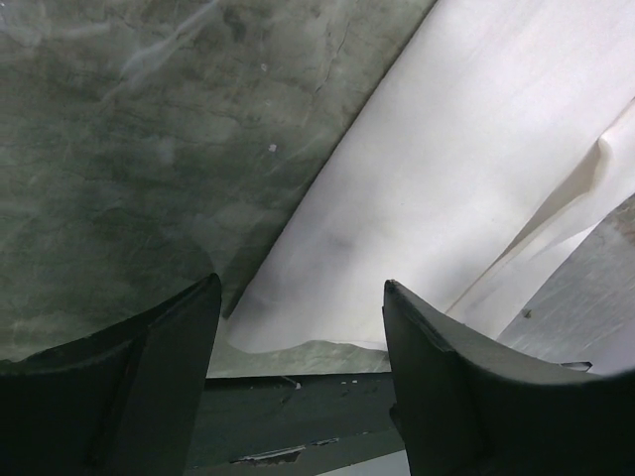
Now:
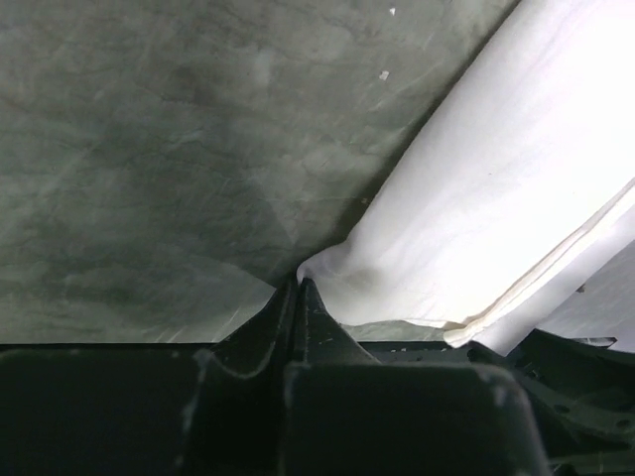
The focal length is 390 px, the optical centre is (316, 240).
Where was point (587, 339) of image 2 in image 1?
[559, 364]
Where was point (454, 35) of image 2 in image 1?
[327, 114]
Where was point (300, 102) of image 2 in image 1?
[202, 173]
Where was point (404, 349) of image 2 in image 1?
[355, 381]
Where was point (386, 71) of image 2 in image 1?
[274, 145]
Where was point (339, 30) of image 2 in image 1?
[225, 119]
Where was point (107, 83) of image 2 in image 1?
[39, 171]
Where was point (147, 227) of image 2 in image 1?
[83, 278]
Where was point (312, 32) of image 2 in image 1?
[202, 122]
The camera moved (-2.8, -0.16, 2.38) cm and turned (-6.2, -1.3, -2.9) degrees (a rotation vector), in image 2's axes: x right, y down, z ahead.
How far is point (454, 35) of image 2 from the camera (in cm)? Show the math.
In image 1: (327, 114)
Lens distortion: small
Without the rotation = (327, 114) rotated by (6.2, 1.3, 2.9) degrees = (344, 66)
Disparity in x = 344 - 454 = -110 px
Pixels from centre = 344 - 316 = 28 px
Depth = (focal length * move right - pixels from centre * move ahead) / disparity = (390 * (-2.8) - 28 * 2.38) / (-110) = (-1092 - 66.64) / (-110) = -1158.64 / (-110) = 10.5 cm
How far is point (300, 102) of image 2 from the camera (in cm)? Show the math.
In image 1: (202, 173)
Lens distortion: small
Without the rotation = (202, 173) rotated by (6.2, 1.3, 2.9) degrees = (213, 124)
Disparity in x = 213 - 300 = -87 px
Pixels from centre = 213 - 316 = -103 px
Depth = (focal length * move right - pixels from centre * move ahead) / disparity = (390 * (-2.8) - (-103) * 2.38) / (-87) = (-1092 - (-245.14)) / (-87) = -846.86 / (-87) = 9.7 cm
